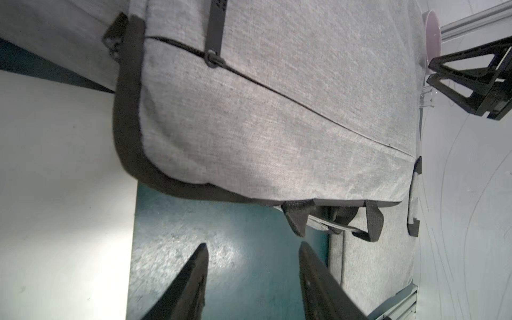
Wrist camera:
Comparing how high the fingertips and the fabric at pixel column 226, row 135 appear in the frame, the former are lower.
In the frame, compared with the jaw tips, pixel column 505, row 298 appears lower.
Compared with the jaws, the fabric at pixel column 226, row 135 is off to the left.
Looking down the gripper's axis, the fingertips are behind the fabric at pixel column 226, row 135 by 2.9 cm.
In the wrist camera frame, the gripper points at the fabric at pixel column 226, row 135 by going up.
